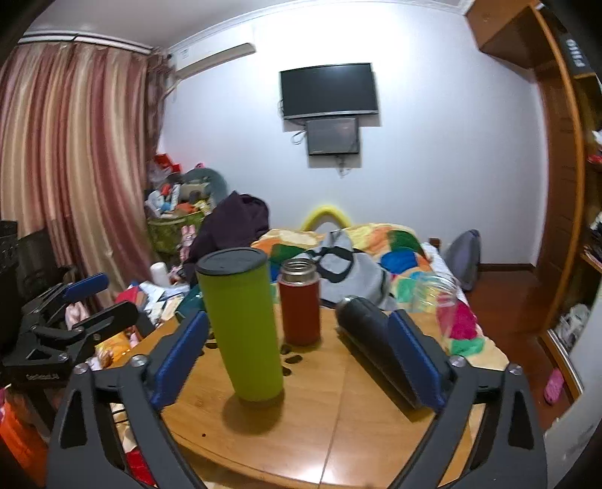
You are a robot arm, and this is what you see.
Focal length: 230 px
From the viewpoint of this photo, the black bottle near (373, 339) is 0.27 metres away.
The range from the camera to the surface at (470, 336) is 0.43 metres.
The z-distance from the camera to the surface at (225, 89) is 1.68 metres.
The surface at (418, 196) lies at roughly 1.63 metres from the camera.
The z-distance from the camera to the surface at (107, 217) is 1.36 metres.
